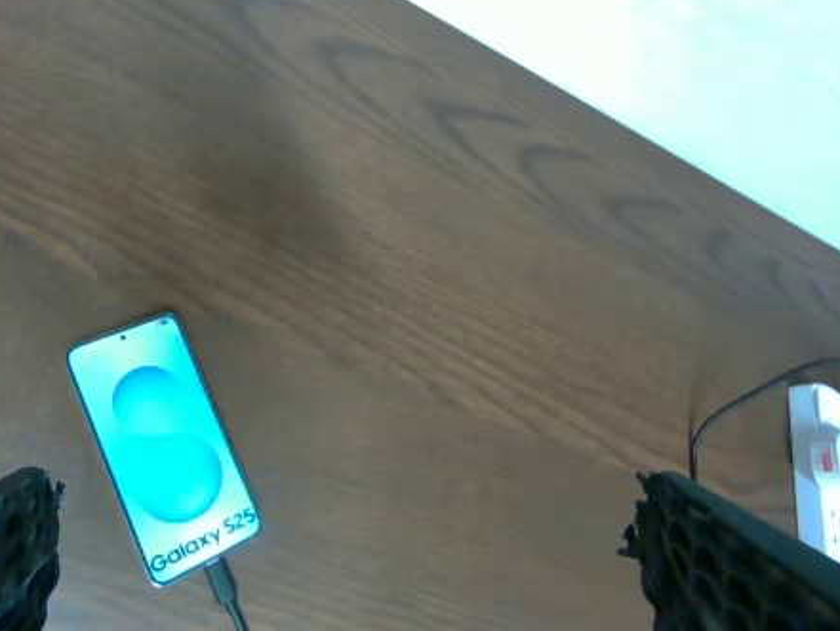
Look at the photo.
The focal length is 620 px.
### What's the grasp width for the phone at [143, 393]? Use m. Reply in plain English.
The real-world width of the phone at [143, 393] is close to 0.068 meters.

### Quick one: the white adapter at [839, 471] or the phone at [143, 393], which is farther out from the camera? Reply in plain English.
Ranking the phone at [143, 393] and the white adapter at [839, 471] by depth, the farther comes out as the white adapter.

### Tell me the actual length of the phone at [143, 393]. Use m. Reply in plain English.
The true length of the phone at [143, 393], not its pixel size, is 0.144 meters.

